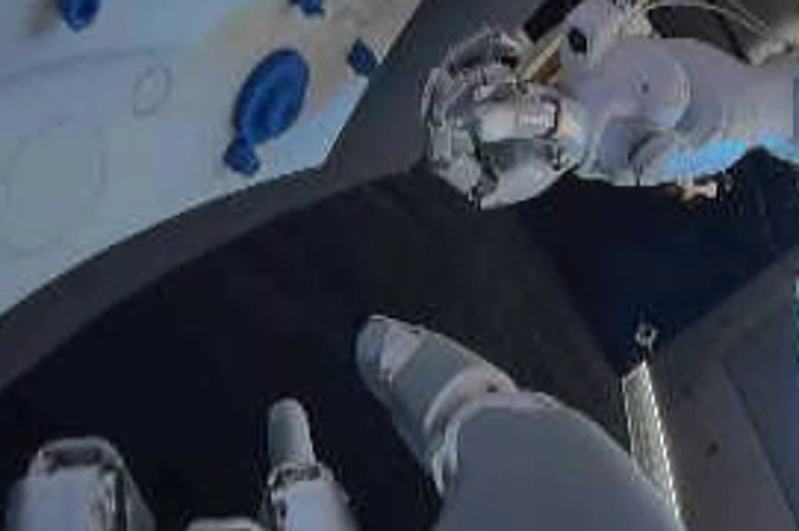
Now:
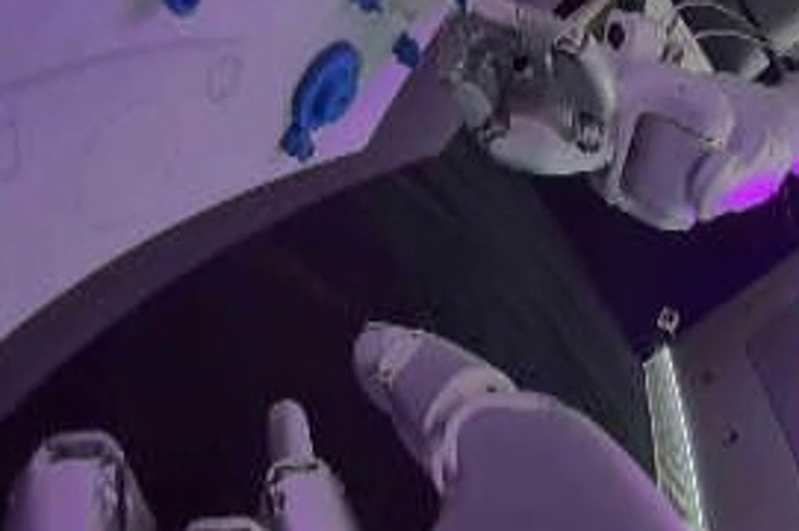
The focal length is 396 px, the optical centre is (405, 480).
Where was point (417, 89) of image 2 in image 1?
[376, 102]
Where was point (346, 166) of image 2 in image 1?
[301, 182]
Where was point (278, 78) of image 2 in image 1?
[214, 88]
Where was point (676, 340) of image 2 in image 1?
[654, 356]
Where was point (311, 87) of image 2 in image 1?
[252, 97]
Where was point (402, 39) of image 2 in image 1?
[356, 48]
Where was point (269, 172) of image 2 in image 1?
[214, 189]
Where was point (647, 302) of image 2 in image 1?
[624, 318]
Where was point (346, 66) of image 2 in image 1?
[291, 74]
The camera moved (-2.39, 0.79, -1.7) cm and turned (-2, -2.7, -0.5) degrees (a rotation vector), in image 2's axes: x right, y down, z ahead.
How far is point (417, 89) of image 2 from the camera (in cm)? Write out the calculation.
In image 1: (376, 102)
Lens distortion: too large to triangulate
Depth by eye ≈ 38.6 cm
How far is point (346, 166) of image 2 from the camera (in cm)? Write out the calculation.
In image 1: (301, 182)
Lens distortion: too large to triangulate
Depth by eye ≈ 40.2 cm
